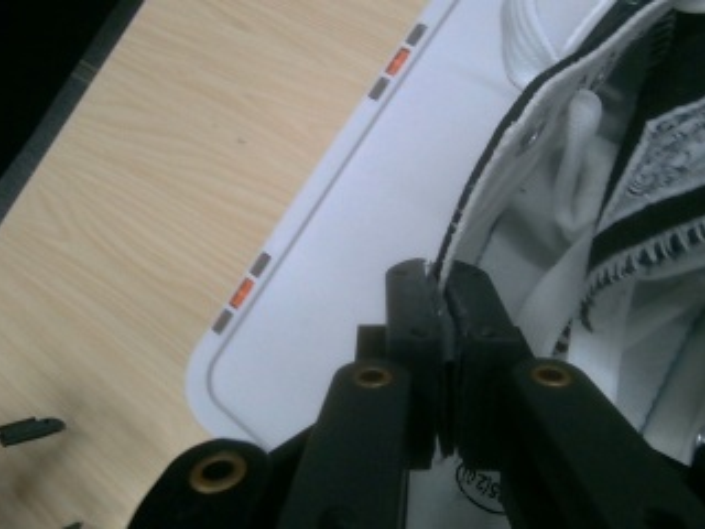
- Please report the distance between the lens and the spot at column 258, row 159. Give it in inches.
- Approximately 16 in.
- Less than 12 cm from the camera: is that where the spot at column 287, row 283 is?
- no
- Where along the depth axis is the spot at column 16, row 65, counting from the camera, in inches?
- The depth is 46 in.
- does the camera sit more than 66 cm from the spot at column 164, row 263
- no
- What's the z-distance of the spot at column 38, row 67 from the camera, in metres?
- The spot at column 38, row 67 sits about 1.22 m away.
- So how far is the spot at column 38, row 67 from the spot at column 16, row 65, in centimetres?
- I get 5 cm.
